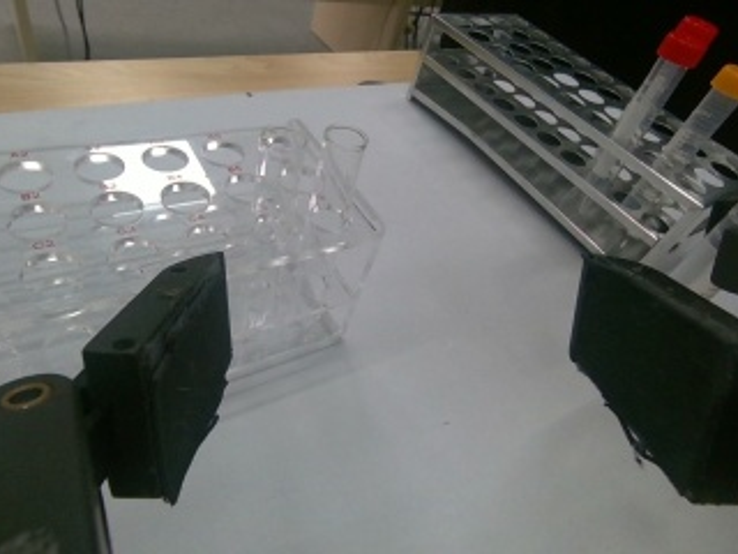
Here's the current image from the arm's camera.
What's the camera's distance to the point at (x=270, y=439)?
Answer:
The camera is separated from the point at (x=270, y=439) by 20.1 centimetres.
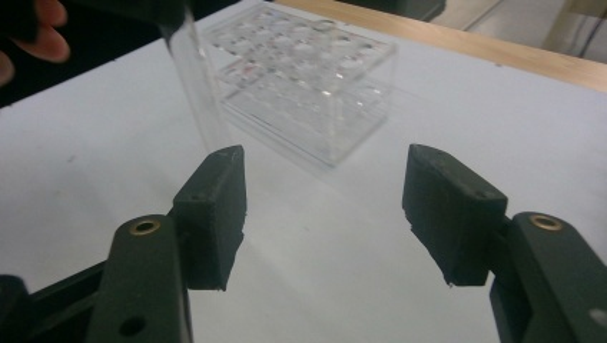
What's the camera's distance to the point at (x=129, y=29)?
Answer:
The camera is separated from the point at (x=129, y=29) by 49.5 centimetres.
